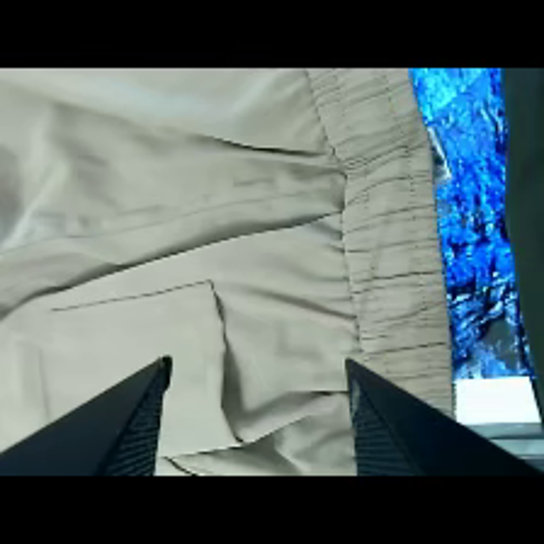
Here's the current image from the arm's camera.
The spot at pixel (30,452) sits 4.2 in from the camera.
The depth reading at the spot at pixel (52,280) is 16.0 in.
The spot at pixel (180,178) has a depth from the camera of 14.2 in.
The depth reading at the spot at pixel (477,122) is 10.8 in.
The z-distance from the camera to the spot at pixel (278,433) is 13.9 in.
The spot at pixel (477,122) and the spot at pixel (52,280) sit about 11.6 in from each other.
